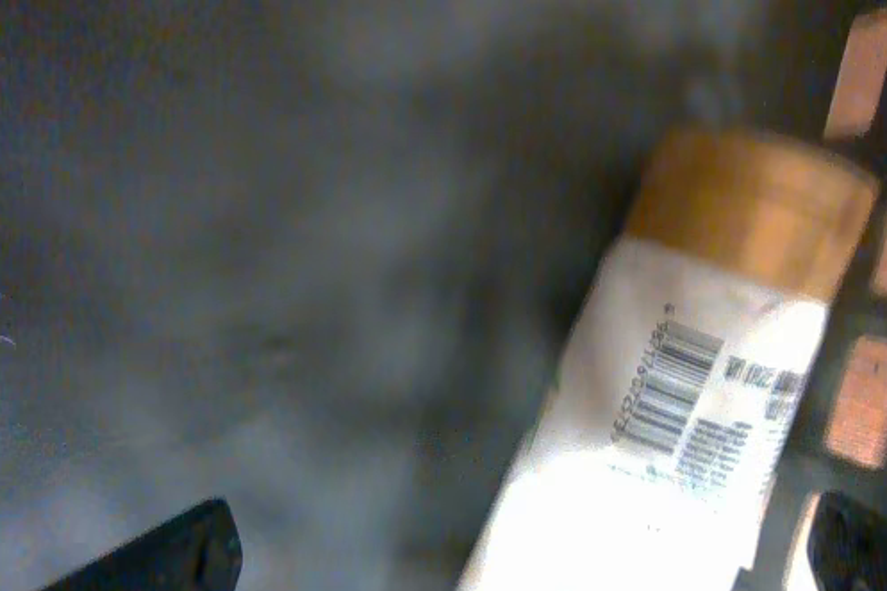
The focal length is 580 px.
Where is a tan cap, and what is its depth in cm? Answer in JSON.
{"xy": [754, 202], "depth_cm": 12.1}
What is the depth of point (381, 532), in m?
0.171
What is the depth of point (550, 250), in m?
0.176
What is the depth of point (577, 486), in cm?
14.0
